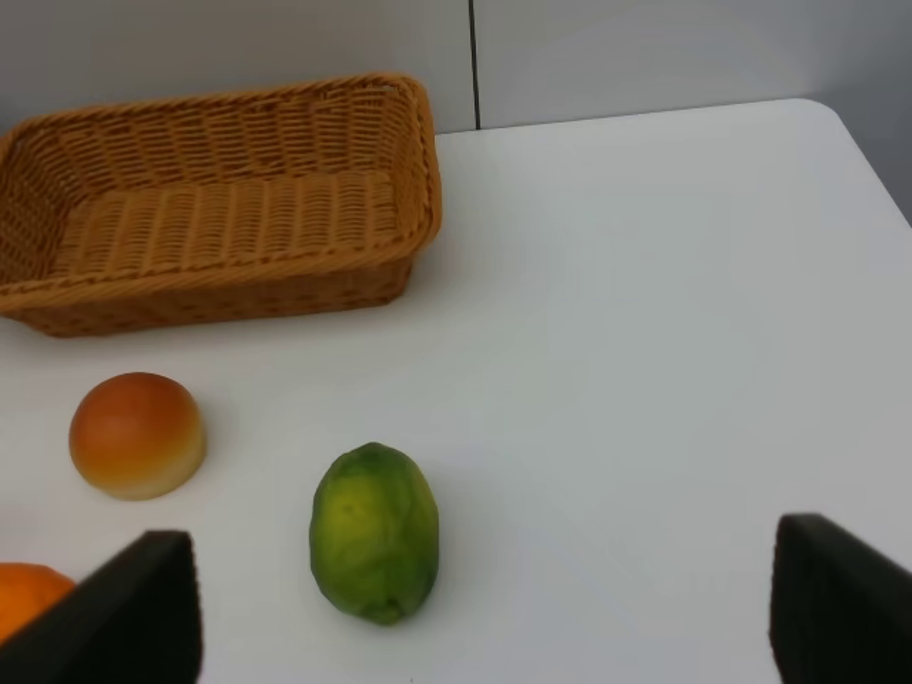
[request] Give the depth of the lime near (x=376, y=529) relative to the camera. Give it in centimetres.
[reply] The distance between the lens and the lime near (x=376, y=529) is 36.9 cm.
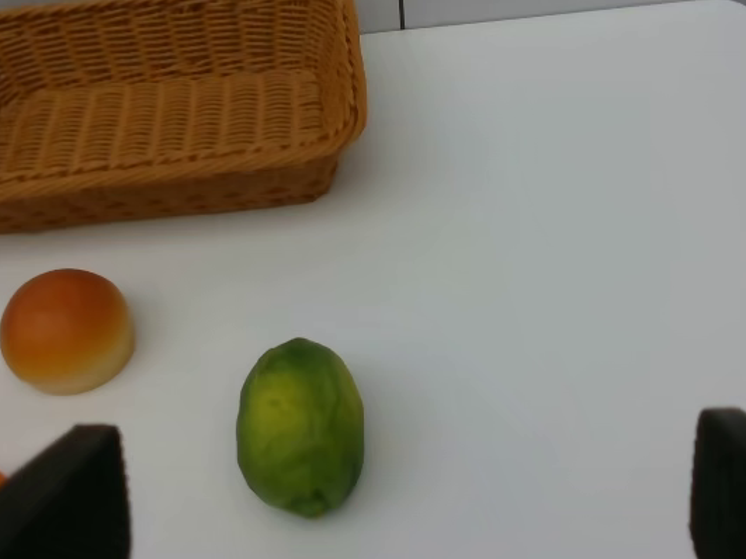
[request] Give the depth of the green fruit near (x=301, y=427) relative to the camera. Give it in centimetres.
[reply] The distance between the lens and the green fruit near (x=301, y=427) is 36.9 cm.
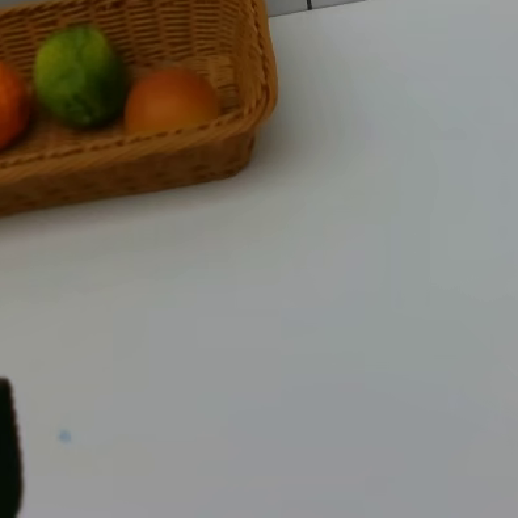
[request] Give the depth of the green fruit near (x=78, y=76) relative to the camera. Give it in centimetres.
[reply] The distance between the lens and the green fruit near (x=78, y=76) is 55.2 cm.
